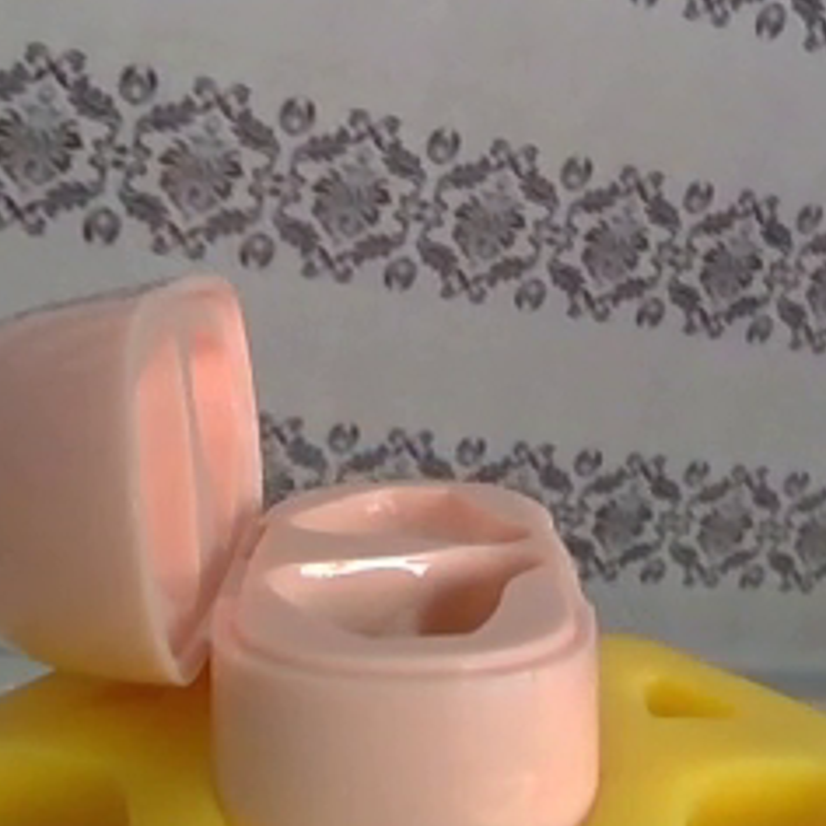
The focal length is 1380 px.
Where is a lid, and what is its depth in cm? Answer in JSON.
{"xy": [89, 460], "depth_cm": 6.7}
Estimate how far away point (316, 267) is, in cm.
53.5
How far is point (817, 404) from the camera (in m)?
0.649
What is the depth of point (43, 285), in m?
0.503
